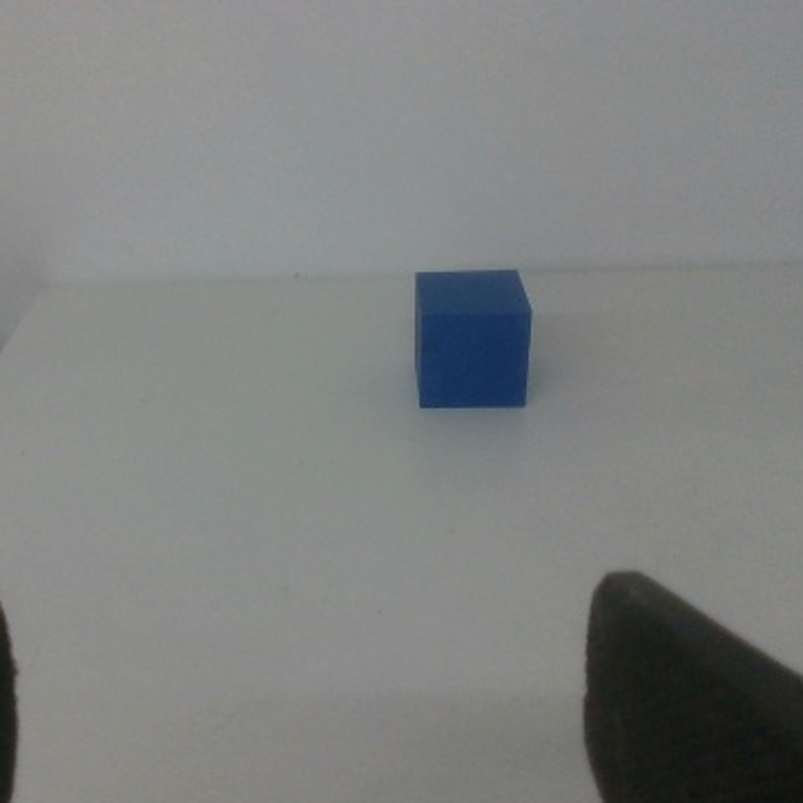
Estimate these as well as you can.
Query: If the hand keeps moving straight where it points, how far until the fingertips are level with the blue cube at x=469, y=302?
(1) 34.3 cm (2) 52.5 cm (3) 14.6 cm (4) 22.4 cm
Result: (1)
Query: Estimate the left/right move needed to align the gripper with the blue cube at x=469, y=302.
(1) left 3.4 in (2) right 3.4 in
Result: (2)
